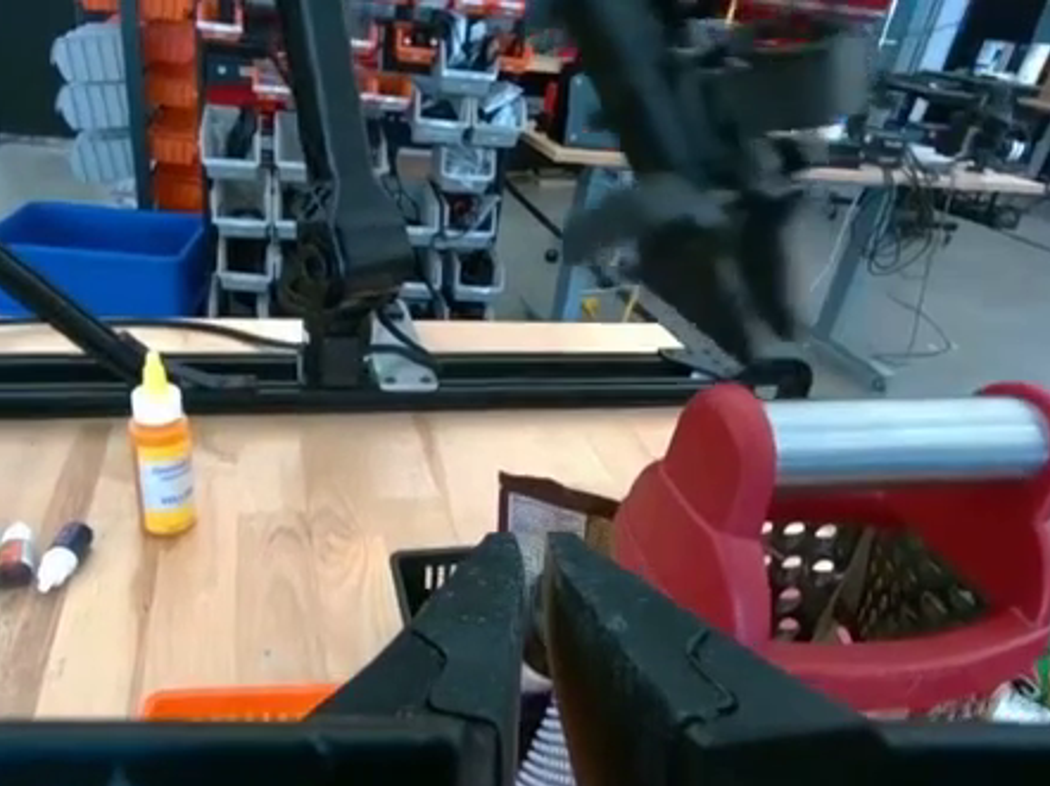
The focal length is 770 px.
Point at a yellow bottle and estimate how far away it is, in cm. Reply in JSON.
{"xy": [160, 426], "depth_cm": 44.3}
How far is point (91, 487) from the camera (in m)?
0.514
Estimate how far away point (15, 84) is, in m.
3.688
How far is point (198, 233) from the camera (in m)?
2.282
